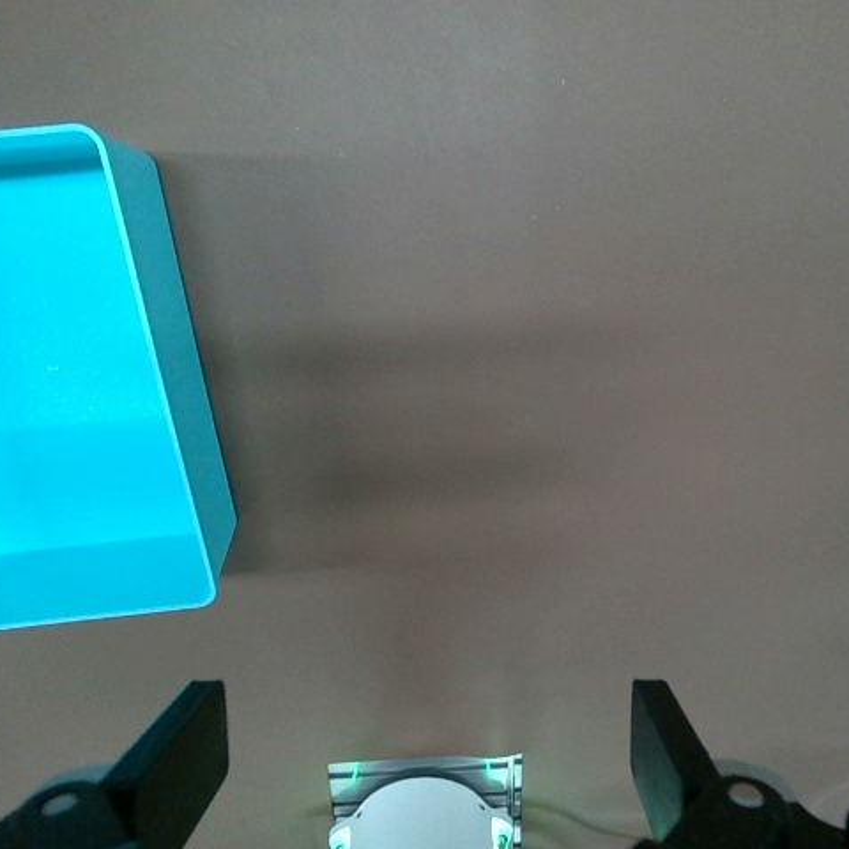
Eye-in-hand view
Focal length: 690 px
Operator: Project the fingertip-to-bin at (168, 381) vector onto the approach axis: how long is it? Report lengths in millimeters.
Robot: About 288 mm.
Operator: If you want to line up with the bin at (168, 381), is it a left or a right move?
Robot: Left.
Operator: For the hand to aim right at the bin at (168, 381), up or down according to its camera?
Robot: Up.
